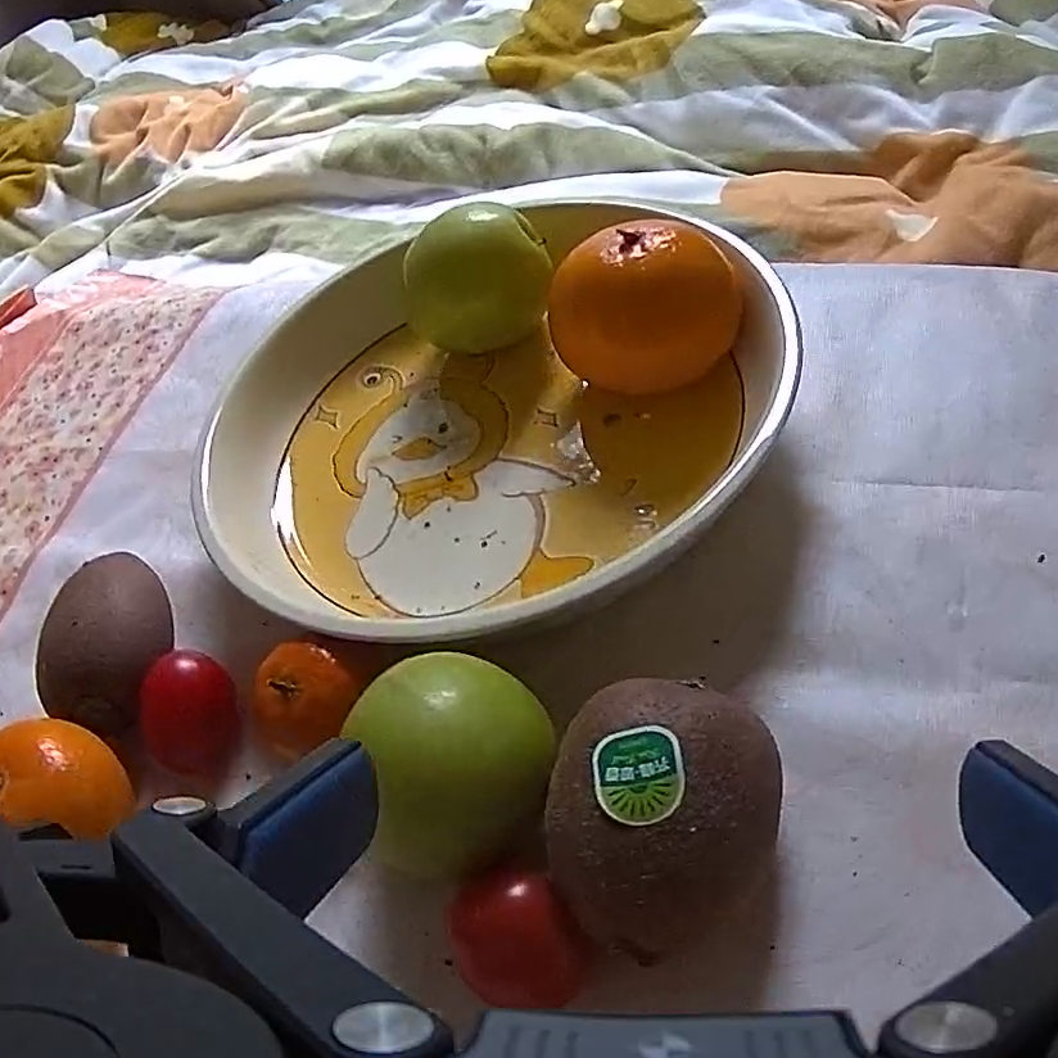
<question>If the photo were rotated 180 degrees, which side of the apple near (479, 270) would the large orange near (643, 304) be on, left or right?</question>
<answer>left</answer>
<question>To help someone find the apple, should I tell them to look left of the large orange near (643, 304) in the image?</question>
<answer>yes</answer>
